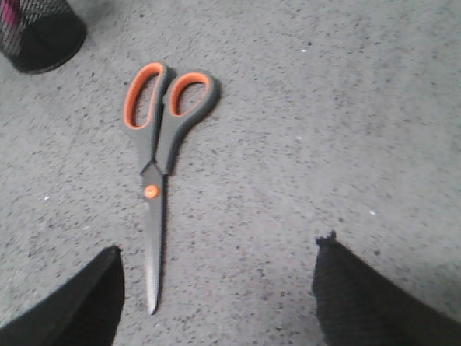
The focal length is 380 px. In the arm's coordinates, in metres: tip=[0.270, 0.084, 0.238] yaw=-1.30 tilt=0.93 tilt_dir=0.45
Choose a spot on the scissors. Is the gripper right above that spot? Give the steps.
Scissors: pixel (158, 137)
Where the gripper would land: (274, 328)
Offset right in the image: about -0.072 m
Offset up in the image: about 0.138 m
Image right, in the arm's axes = (cos(yaw), sin(yaw)) = (cos(-1.30), sin(-1.30)) = (0.267, -0.964)
Image up, in the arm's axes = (-sin(yaw), cos(yaw)) = (0.964, 0.267)
Move = offset right * image right + offset up * image up = -0.072 * (0.267, -0.964) + 0.138 * (0.964, 0.267) = (0.114, 0.106) m
Target = tip + move = (0.270, 0.084) + (0.114, 0.106) = (0.384, 0.190) m
Length of the move = sqrt(0.114^2 + 0.106^2) = 0.156 m
Lined up (within 0.02 m)? 0.156 >= 0.02, so no
